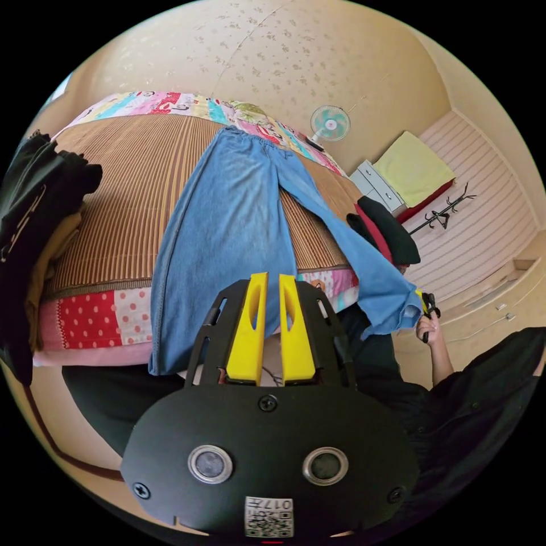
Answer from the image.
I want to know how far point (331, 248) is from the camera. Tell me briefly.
Judging by eye, point (331, 248) is 20.4 inches from the camera.

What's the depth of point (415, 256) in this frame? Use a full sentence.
From where the picture was taken, point (415, 256) is about 26.5 inches away.

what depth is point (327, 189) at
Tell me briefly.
From the lens, point (327, 189) is about 32.3 inches away.

